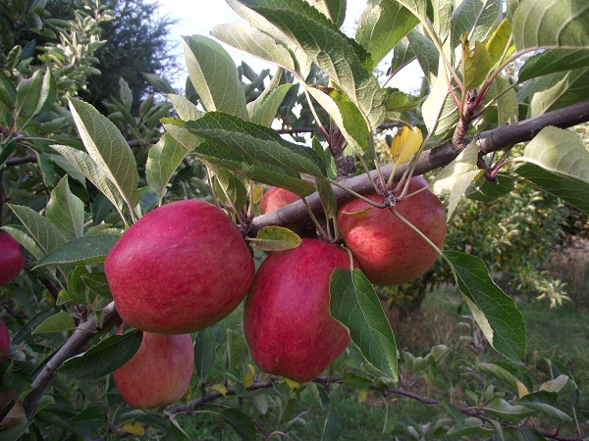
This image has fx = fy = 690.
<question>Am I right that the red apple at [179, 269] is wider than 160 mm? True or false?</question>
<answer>false</answer>
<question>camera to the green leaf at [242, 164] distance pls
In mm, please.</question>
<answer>The z-distance from the camera to the green leaf at [242, 164] is 372 mm.</answer>
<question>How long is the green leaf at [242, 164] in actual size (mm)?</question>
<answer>The true length of the green leaf at [242, 164], not its pixel size, is 88 mm.</answer>
